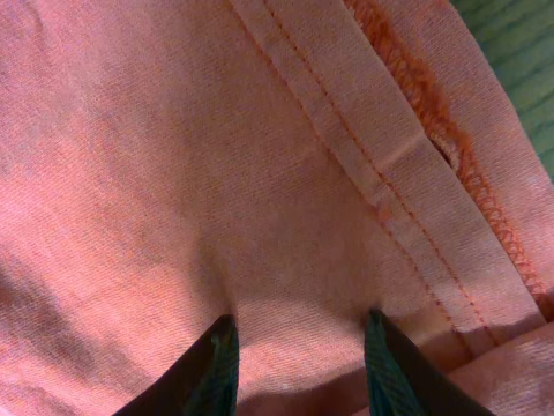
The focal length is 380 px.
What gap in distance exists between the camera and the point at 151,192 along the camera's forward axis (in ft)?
0.30

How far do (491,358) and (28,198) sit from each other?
0.392 feet

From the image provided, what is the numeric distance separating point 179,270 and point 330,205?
0.04 metres

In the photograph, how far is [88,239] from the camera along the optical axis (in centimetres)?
9.8

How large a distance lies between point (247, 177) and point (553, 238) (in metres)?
0.07

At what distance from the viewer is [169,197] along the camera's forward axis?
0.300 ft

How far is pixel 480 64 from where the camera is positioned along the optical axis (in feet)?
0.24

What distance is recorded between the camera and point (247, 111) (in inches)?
3.25

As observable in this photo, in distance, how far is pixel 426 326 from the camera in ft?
0.29

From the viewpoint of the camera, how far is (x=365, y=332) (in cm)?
9.2

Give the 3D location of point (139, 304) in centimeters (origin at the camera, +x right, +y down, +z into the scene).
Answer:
(-3.7, 2.6, 10.2)

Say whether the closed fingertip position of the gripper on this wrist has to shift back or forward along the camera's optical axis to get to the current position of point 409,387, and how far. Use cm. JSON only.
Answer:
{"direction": "back", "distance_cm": 3.5}

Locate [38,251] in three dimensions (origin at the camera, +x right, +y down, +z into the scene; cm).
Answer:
(-6.3, 1.1, 10.2)

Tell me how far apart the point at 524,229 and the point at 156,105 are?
0.284 feet

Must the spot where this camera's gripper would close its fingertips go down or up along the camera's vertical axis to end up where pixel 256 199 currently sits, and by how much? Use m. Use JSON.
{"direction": "up", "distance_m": 0.036}

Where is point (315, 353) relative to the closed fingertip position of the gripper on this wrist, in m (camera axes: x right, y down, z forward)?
(0.005, 0.003, 0.001)

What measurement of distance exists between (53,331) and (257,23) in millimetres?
98

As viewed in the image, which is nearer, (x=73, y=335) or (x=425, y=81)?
(x=425, y=81)

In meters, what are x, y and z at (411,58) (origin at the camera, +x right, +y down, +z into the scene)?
(0.028, -0.031, 0.075)

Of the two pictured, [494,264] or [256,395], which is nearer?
[494,264]

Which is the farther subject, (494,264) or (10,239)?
(10,239)

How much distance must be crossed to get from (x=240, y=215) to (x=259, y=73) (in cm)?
3.2

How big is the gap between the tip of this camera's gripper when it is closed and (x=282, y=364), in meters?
0.008

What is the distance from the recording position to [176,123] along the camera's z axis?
0.09 metres

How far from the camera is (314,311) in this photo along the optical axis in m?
0.09
